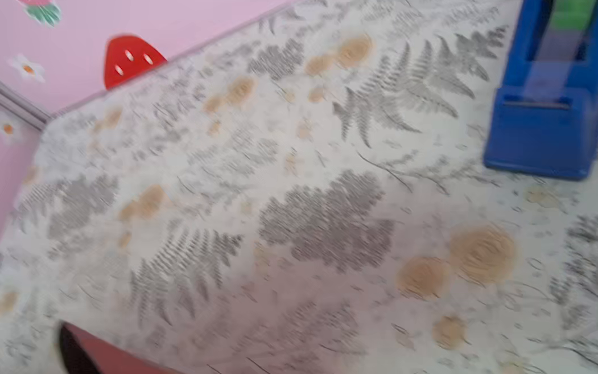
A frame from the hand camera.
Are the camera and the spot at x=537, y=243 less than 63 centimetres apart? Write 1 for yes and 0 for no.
1
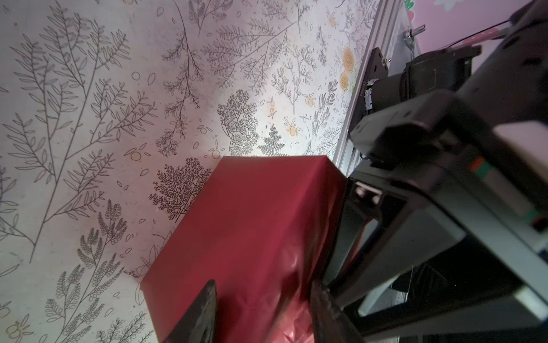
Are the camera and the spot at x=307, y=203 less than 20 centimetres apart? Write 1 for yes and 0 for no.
1
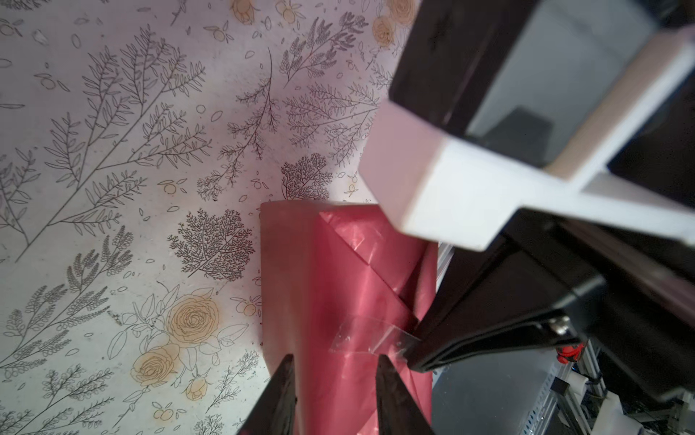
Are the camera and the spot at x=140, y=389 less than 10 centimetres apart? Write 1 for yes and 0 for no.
0
